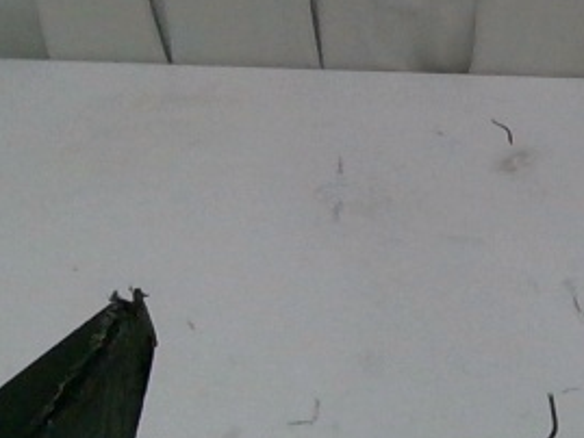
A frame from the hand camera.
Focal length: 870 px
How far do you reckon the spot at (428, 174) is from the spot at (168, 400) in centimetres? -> Approx. 23.3 centimetres.
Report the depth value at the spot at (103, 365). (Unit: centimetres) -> Approx. 9.1 centimetres.
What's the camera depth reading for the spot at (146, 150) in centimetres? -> Approx. 60.8 centimetres.
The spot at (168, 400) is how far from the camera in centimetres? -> Approx. 43.0 centimetres.
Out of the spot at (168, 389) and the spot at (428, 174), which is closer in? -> The spot at (168, 389).
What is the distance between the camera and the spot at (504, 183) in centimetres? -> Approx. 55.7 centimetres.
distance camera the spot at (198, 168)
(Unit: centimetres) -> Approx. 58.8 centimetres.
